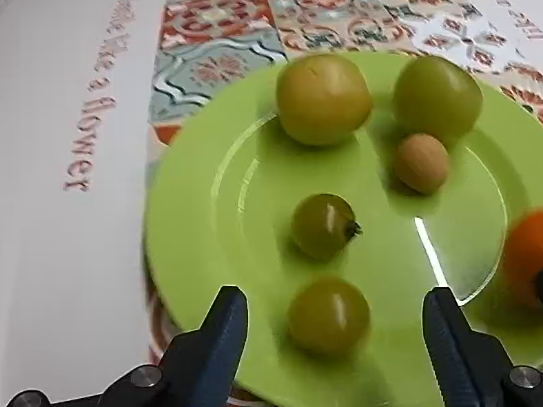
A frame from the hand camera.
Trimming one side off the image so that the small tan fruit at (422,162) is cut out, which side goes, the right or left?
right
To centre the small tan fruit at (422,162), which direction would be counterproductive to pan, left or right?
left
